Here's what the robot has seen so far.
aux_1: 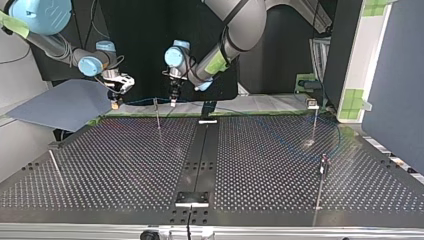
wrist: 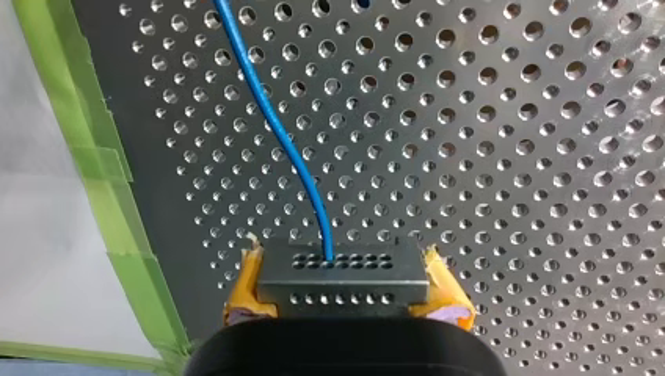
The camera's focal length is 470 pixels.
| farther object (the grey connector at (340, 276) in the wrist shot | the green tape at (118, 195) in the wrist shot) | the green tape |
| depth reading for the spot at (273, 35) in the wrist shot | 10 in |
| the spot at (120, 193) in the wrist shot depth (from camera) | 13 in |
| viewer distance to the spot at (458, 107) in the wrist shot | 10 in |
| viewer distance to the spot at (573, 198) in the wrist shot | 10 in |
